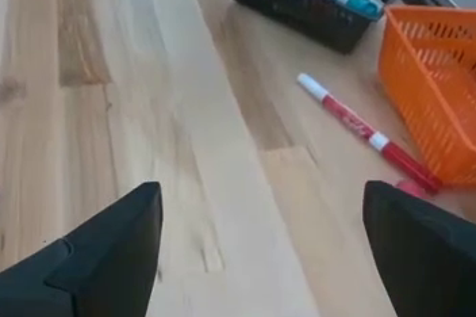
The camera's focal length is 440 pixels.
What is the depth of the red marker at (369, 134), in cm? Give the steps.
True size: about 13.4 cm
Endpoints: (299, 78), (439, 190)
Apparent size = sqrt((439 - 299)^2 + (190 - 78)^2) = 179 px
Distance = focal length * true size / apparent size = 440 * 13.4 / 179 = 32.9 cm
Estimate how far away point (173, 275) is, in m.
0.25
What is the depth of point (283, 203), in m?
0.29
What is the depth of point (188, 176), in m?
0.29
